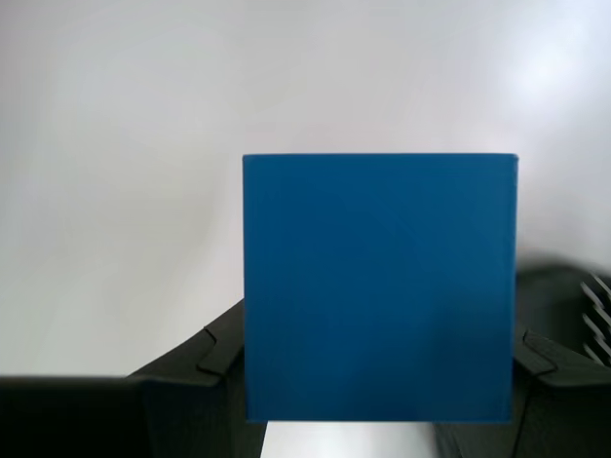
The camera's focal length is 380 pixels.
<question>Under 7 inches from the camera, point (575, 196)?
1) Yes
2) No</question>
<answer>2)</answer>
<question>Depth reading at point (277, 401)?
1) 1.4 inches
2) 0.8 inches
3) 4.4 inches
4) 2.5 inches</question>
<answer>4)</answer>
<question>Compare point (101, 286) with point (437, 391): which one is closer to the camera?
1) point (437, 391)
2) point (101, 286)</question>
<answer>1)</answer>
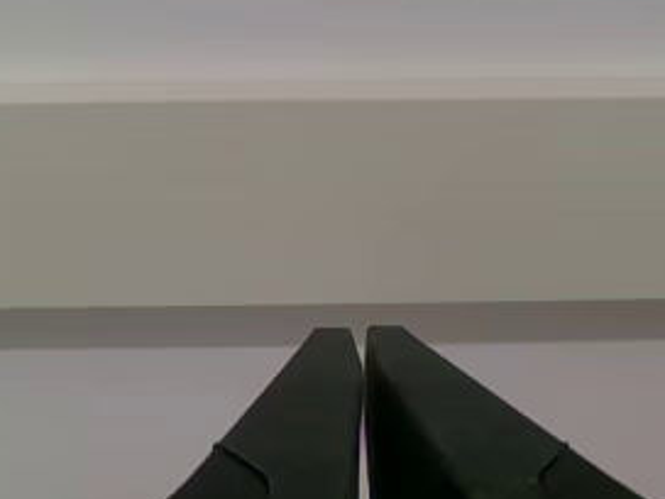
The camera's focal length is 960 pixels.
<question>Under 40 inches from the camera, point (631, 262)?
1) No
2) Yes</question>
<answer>2)</answer>
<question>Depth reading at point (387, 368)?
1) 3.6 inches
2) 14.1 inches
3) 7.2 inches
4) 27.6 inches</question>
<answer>1)</answer>
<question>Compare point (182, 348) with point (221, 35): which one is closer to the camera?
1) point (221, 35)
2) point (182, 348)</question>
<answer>1)</answer>
